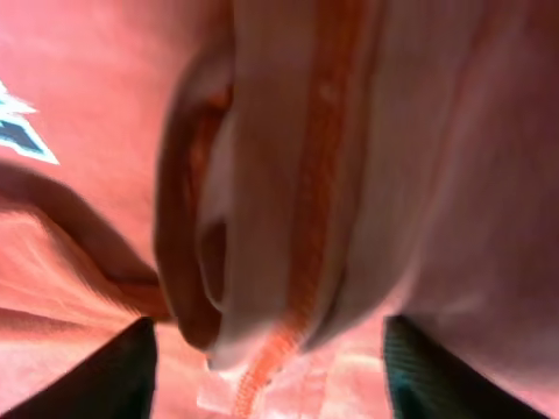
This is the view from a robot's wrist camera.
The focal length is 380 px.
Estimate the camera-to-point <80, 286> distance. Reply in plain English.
Its depth is about 9.8 centimetres.
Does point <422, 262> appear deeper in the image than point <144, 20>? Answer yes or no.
yes
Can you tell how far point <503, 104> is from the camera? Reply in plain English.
The depth is 7.4 centimetres.
